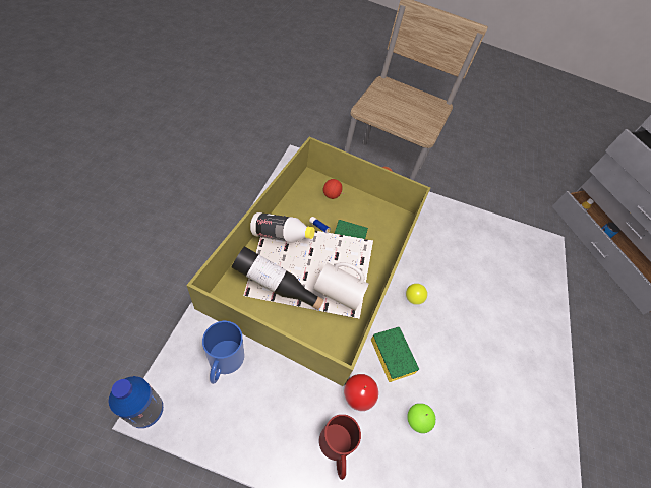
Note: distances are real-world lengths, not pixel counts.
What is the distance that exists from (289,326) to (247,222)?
0.288m

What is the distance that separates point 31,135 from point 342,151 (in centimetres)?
194.3

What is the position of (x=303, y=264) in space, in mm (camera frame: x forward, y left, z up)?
(983, 57, -54)

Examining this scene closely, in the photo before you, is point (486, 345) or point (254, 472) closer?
point (254, 472)

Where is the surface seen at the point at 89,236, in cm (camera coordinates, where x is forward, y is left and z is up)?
(177.3, 110.6, 3.6)

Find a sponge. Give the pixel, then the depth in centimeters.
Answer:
(394, 354), 89.2 centimeters

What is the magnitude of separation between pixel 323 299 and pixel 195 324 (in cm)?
31.3

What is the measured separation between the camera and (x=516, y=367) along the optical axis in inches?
37.40

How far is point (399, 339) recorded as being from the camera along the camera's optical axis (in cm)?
91.6

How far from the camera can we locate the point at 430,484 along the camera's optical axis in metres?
0.775

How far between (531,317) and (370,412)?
1.754ft

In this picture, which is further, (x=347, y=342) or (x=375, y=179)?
(x=375, y=179)

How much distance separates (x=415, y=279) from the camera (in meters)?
1.063

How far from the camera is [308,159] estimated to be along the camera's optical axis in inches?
48.46

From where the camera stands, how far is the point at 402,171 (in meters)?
2.333

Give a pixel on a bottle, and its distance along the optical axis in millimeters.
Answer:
[280, 228], 940 millimeters

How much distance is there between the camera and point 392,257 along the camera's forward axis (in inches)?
42.96

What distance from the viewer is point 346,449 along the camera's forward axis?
0.787 m

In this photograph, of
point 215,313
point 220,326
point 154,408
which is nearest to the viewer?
point 154,408
